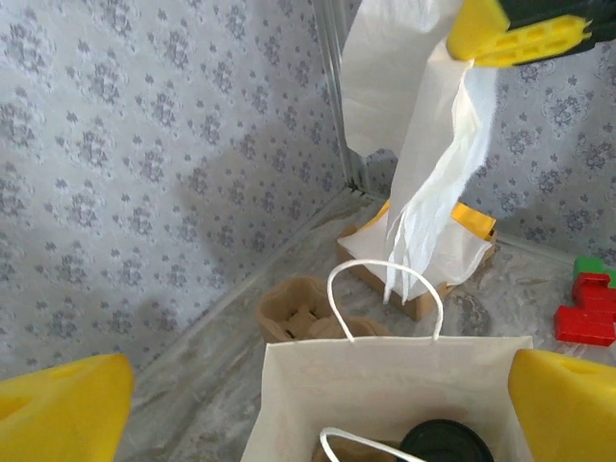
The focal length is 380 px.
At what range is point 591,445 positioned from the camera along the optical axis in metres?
0.067

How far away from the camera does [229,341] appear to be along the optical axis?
664 mm

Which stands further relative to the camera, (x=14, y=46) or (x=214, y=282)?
(x=214, y=282)

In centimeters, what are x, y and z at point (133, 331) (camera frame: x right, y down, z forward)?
(-30.5, 17.0, 63.9)

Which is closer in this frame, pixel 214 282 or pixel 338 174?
pixel 214 282

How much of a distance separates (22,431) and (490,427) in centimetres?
41.9

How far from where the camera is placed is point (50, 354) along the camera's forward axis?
548 mm

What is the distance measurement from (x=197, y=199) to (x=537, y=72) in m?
0.573

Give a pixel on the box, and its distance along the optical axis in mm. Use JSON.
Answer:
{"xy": [416, 306], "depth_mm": 592}

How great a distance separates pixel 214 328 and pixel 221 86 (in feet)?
1.393

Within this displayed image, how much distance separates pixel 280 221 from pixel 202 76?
341 mm

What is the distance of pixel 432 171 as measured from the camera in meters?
0.216

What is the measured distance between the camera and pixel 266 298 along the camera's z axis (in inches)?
21.04

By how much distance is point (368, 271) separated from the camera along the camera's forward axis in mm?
657

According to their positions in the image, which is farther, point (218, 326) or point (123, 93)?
point (218, 326)

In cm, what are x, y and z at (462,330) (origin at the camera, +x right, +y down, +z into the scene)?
(23.3, 15.4, 58.4)

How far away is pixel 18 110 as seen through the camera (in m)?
0.434

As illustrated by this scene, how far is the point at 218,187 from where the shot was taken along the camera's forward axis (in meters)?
0.676
